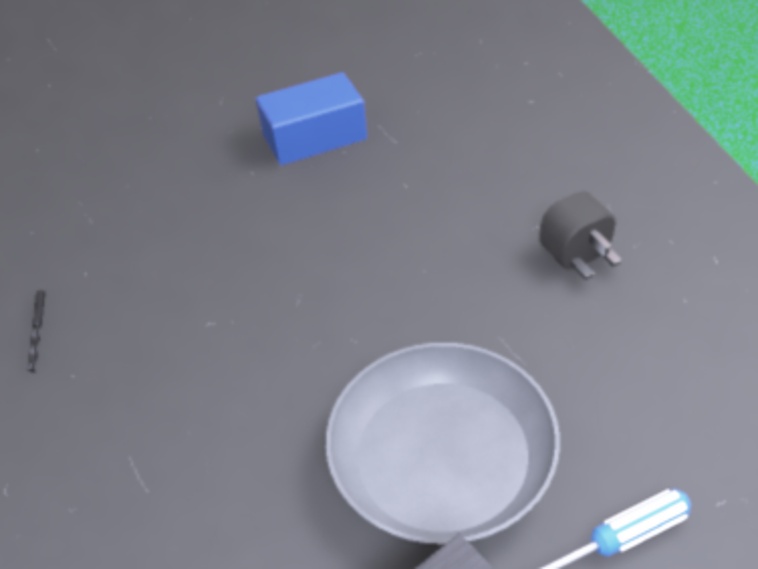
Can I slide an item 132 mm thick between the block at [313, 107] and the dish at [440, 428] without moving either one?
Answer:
Yep.
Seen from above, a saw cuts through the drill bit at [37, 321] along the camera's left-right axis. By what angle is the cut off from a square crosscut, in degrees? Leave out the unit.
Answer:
5
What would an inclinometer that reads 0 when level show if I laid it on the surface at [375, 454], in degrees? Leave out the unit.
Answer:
0
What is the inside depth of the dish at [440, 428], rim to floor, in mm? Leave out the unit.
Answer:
19
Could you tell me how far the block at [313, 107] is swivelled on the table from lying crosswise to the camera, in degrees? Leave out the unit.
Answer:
23
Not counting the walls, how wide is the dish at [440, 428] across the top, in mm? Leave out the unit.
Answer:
119
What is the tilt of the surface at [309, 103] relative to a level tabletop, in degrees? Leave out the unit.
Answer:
2
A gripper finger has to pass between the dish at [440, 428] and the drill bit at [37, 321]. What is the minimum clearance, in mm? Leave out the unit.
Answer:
188
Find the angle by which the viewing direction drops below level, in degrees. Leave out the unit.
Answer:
48
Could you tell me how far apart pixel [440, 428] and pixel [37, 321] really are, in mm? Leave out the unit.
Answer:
260
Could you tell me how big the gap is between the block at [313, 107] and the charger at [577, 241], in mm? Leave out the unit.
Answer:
167
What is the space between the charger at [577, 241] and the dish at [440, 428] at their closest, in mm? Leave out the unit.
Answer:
90
